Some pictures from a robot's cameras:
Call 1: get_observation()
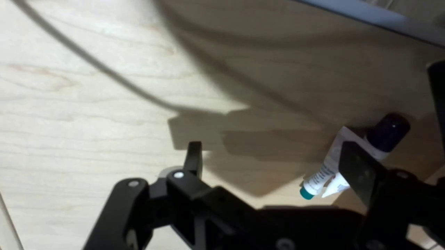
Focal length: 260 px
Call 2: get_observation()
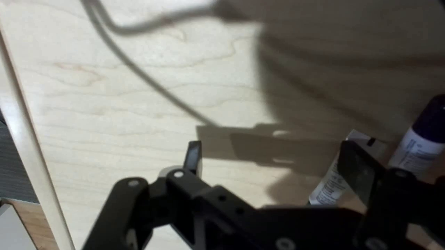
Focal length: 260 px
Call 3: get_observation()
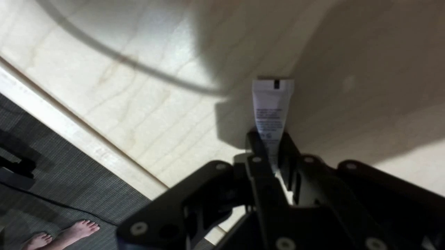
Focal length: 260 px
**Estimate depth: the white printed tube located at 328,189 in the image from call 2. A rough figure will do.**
0.18 m

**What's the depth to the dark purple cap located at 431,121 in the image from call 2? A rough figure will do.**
0.13 m

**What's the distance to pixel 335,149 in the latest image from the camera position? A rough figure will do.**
0.18 m

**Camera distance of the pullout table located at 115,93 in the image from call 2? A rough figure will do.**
0.17 m

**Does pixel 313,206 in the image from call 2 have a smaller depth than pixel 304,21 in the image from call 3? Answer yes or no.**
yes

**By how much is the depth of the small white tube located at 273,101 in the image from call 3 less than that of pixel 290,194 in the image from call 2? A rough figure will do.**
0.05 m

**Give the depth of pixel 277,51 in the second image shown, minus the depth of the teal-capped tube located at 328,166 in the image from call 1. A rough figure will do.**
-0.05 m

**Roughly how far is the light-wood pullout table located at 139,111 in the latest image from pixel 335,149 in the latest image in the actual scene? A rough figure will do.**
0.13 m

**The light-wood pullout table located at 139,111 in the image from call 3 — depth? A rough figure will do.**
0.16 m

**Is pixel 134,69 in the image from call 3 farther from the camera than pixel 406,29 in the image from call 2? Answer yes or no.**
yes

